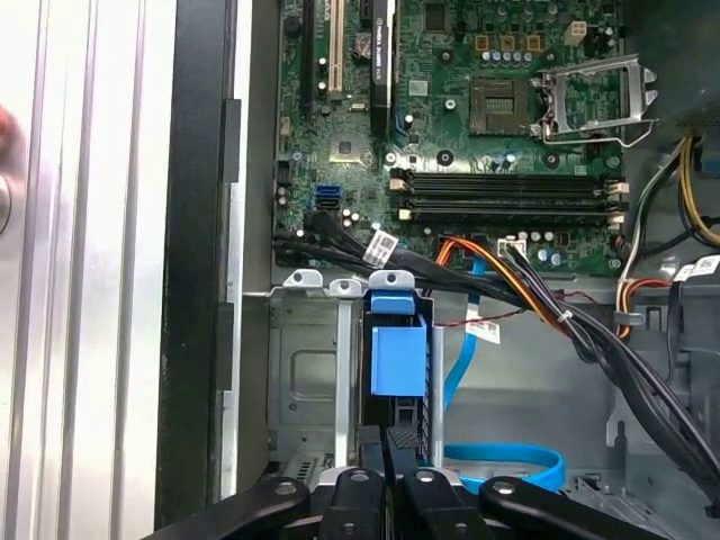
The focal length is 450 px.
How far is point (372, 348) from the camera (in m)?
0.17
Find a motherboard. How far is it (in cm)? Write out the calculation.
Location: (413, 104)
Endpoints: (278, 138), (602, 138)
Span in pixels = 602 - 278 = 324 px
Real span ≈ 22.5 cm
Depth = focal length · real span / span in pixels = 450 · 22.5 / 324 = 31.2 cm
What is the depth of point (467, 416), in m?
0.32
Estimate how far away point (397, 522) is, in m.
0.12
